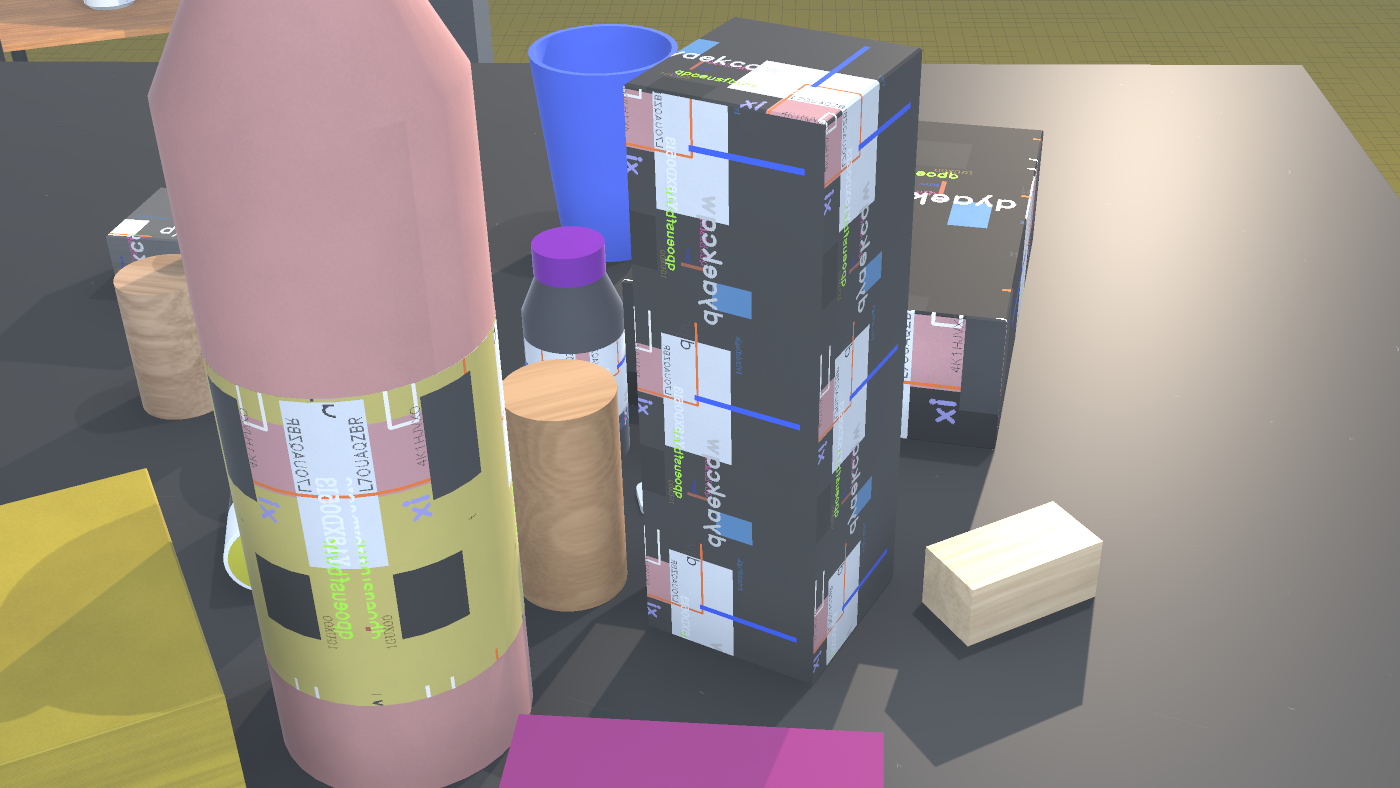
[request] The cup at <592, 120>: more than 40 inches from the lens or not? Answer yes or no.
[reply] no
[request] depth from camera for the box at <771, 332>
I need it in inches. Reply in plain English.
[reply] Depth: 19.9 inches.
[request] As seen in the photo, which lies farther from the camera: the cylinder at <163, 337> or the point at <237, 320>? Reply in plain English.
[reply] The cylinder at <163, 337> is the more distant one.
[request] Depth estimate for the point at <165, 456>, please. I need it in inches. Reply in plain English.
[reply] Approximately 27.8 inches.
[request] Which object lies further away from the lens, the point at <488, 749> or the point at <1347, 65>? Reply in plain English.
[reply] Looks like the point at <1347, 65>.
